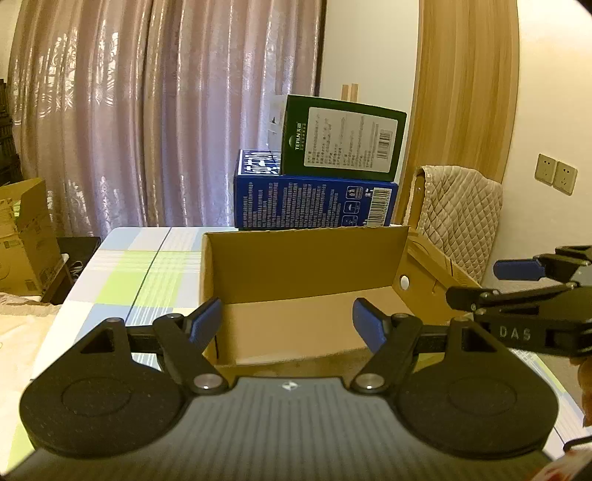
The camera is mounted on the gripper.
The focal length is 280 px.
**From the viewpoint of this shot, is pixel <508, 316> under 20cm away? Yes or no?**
yes

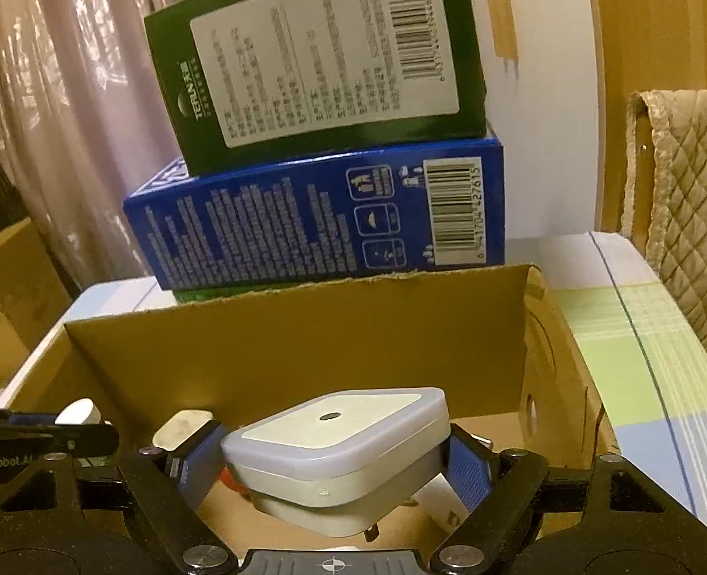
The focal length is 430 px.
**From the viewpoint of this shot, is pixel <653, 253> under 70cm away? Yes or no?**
yes

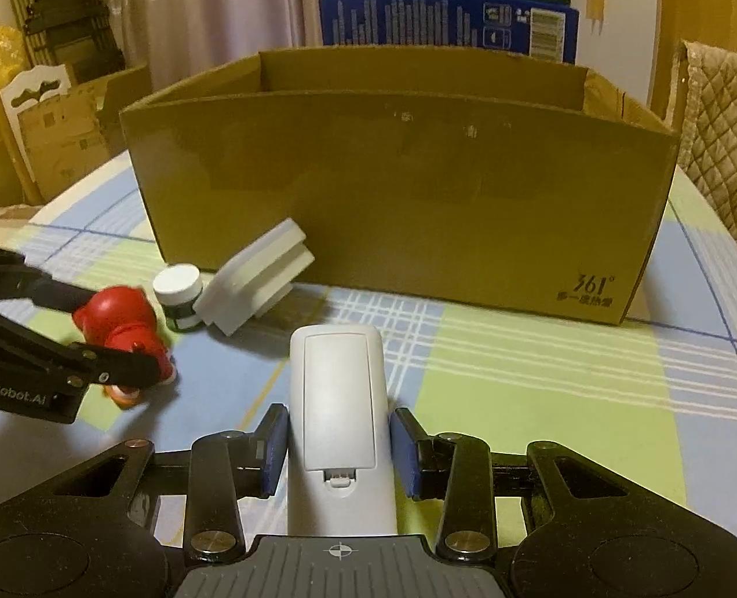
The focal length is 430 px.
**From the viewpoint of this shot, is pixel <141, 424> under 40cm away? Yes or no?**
yes

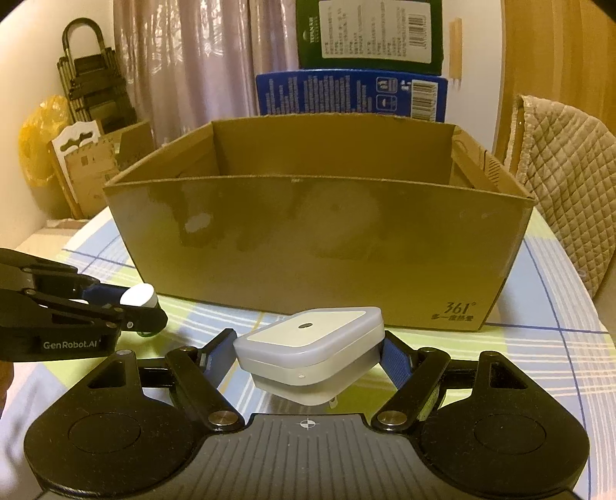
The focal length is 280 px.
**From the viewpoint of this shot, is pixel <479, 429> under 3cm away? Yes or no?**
no

